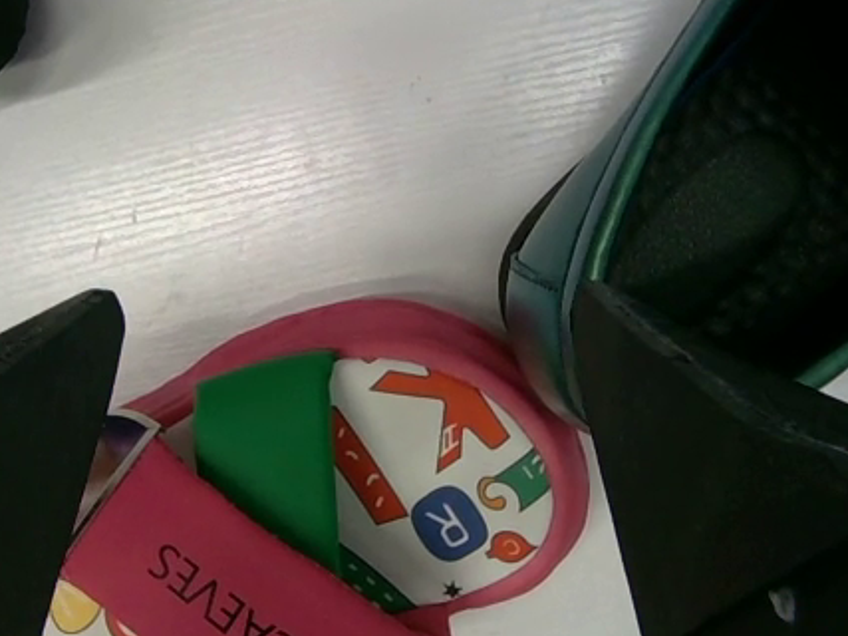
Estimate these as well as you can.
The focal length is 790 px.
Q1. Does the end effector have to travel left to line up with the red flip-flop near <388, 495>? (Y/N)
A1. N

Q2. Quick check: fingertips to the red flip-flop near <388, 495>, along the approach axis, how far? No need to be exact. Tell me briefly.
A2. Looks like 5 mm.

